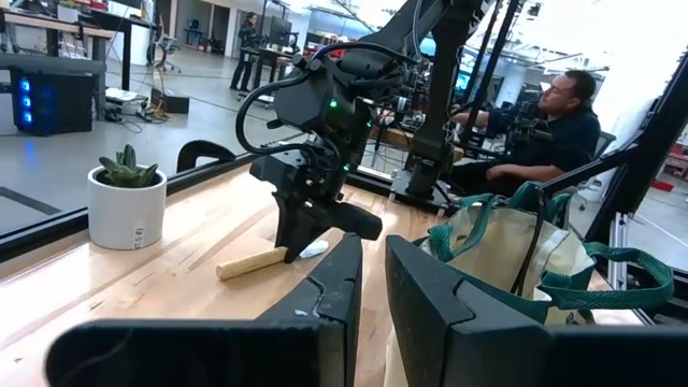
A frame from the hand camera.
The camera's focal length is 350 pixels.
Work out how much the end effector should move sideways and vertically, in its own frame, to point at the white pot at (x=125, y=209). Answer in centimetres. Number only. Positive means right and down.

-25.2, 8.6

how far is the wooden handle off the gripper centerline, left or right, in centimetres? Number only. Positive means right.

-13.5

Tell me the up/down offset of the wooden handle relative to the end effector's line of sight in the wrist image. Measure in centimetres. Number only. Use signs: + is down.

15.0

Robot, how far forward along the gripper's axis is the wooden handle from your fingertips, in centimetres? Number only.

23.7

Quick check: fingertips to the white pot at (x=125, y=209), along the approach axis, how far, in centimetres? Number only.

25.1

